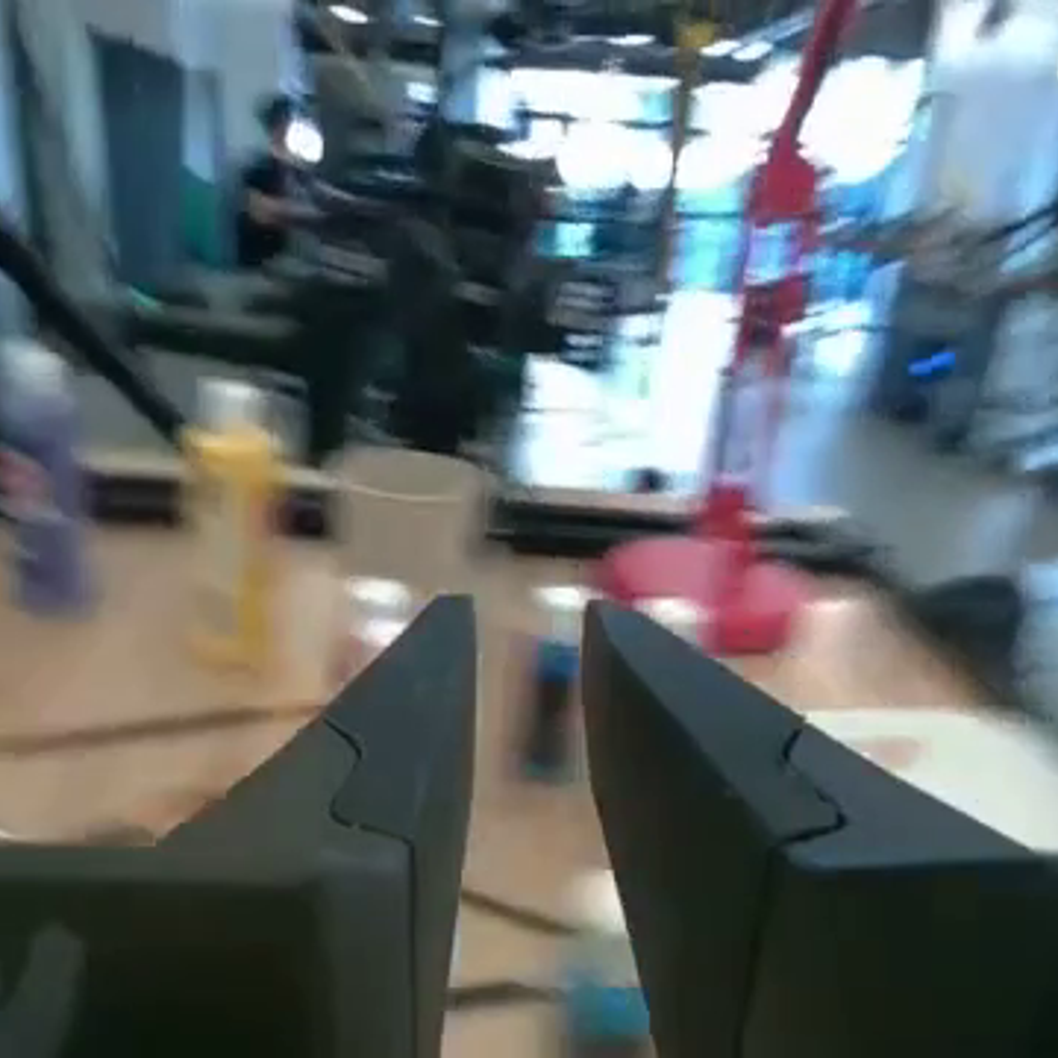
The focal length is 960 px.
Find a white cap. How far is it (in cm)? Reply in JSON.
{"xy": [230, 398], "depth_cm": 52.0}
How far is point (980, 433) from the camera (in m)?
4.68
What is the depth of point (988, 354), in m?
4.69
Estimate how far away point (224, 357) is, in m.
1.29
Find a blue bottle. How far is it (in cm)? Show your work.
Location: (33, 407)
Opposite edges: (21, 343), (54, 614)
Apparent size = √((54 − 21)² + (614 − 343)²) = 273 px
Actual size ≈ 16.9 cm
Distance from the camera = focal length × actual size / apparent size = 960 × 16.9 / 273 = 59.4 cm
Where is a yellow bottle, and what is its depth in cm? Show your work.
Location: (236, 468)
Opposite edges: (232, 380), (232, 665)
Apparent size = 665 − 380 = 285 px
Actual size ≈ 16.8 cm
Distance from the camera = focal length × actual size / apparent size = 960 × 16.8 / 285 = 56.6 cm
